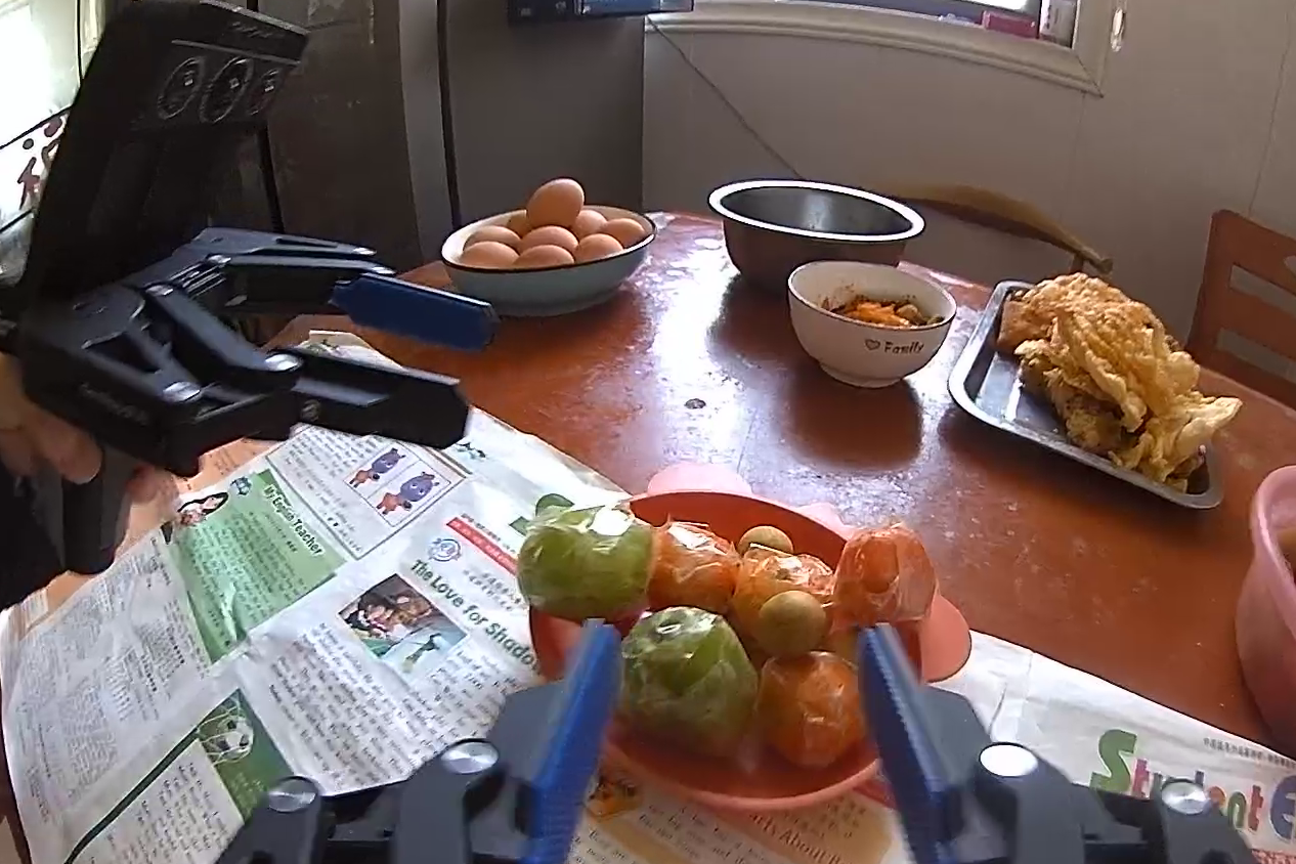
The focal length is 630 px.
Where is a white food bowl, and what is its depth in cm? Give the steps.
Location: (860, 355)
Edges: (791, 313), (946, 337)
Apparent size = √((946 − 791)² + (337 − 313)²) = 157 px
True size ≈ 10.0 cm
Distance from the camera = focal length × true size / apparent size = 630 × 10.0 / 157 = 40.1 cm
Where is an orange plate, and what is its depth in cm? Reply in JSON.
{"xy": [758, 781], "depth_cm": 19.2}
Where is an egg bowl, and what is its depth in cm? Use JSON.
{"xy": [548, 291], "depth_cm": 44.5}
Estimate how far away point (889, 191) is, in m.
1.115
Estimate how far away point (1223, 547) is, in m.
0.310
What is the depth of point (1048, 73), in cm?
85.9
